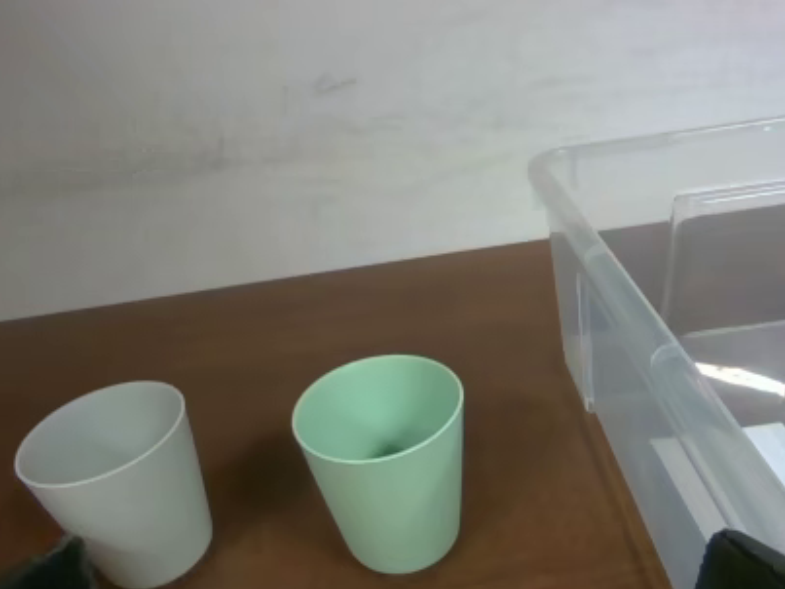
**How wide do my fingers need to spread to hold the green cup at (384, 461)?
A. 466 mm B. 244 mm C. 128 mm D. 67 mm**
D

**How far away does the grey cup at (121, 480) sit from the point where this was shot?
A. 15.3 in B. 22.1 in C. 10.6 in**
C

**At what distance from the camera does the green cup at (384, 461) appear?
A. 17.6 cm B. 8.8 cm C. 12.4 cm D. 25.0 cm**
D

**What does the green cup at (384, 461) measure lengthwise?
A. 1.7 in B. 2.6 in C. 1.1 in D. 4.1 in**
D

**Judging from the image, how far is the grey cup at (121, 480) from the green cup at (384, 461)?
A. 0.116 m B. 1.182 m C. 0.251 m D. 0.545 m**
A

